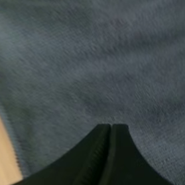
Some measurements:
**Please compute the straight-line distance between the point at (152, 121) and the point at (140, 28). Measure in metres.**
0.07 metres.

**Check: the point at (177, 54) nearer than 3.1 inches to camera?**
No.

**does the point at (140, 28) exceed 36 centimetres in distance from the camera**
No.

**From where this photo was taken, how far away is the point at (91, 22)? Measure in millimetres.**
207 millimetres.

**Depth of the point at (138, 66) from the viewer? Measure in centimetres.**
19 centimetres.

